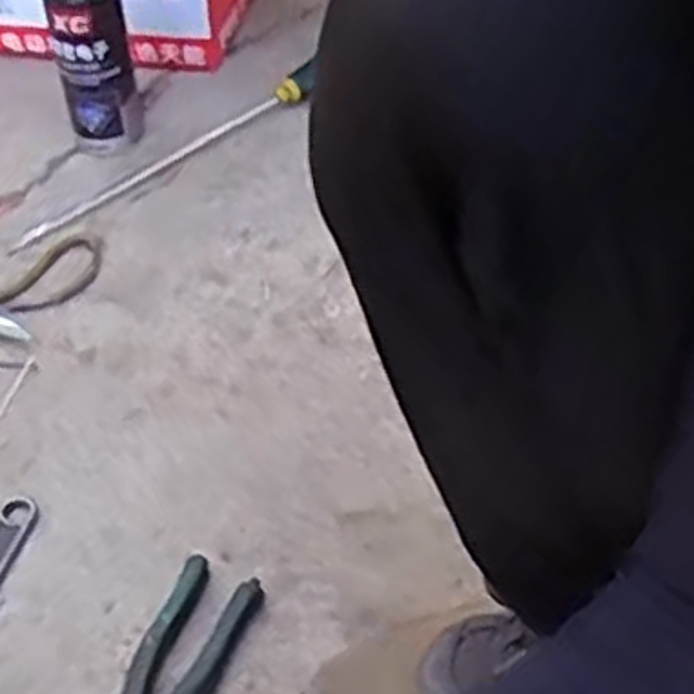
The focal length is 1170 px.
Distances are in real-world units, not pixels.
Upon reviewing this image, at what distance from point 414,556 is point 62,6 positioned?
1.795 feet

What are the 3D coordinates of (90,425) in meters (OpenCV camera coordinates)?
(-0.184, 0.056, 0.829)

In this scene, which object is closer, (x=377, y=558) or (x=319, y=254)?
(x=377, y=558)

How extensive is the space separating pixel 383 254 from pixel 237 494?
0.444 m

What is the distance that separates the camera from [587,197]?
1.034 ft

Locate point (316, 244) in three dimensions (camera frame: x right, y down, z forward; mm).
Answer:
(-25, -83, 949)

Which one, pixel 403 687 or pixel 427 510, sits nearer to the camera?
pixel 403 687

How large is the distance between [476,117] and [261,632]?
1.531 feet

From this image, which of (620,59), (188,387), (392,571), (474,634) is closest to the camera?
(620,59)

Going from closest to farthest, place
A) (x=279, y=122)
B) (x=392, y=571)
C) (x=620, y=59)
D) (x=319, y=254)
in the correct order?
(x=620, y=59) < (x=392, y=571) < (x=319, y=254) < (x=279, y=122)

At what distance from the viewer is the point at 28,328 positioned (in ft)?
2.895

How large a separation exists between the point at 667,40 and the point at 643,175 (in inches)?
1.38

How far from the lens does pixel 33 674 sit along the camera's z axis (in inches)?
26.94

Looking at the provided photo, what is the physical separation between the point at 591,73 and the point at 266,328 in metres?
0.602

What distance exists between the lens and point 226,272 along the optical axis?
36.83 inches

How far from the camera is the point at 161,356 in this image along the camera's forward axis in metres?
0.872

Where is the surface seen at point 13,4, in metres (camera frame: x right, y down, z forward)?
(-0.323, -0.332, 1.123)

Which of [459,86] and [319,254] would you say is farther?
[319,254]

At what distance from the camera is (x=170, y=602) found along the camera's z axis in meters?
0.703

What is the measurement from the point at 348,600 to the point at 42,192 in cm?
49.1

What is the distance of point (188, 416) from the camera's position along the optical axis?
827mm

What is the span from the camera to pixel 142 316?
2.948ft

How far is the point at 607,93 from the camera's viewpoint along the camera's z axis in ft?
1.020
